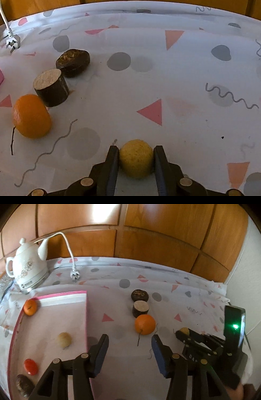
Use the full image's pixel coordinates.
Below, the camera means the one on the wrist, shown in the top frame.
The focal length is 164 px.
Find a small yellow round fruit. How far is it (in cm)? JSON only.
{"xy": [136, 158], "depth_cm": 10.5}
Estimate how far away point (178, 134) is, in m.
0.135
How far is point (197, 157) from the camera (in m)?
0.120
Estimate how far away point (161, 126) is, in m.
0.141
